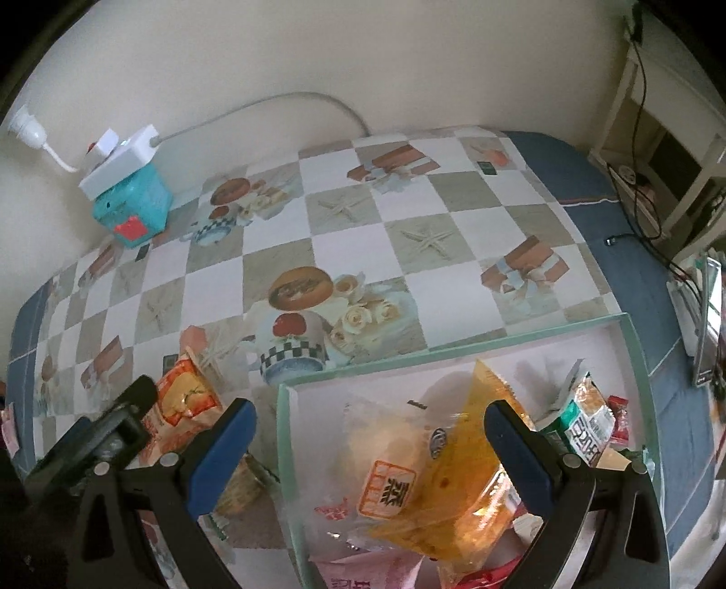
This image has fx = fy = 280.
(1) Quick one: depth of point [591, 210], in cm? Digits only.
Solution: 25.8
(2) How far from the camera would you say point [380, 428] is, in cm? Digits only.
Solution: 13.8
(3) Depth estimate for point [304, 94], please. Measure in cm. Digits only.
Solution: 23.8
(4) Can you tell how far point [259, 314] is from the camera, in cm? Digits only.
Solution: 21.1
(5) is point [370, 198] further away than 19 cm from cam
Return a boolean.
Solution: true
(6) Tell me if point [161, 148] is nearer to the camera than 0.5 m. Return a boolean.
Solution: true
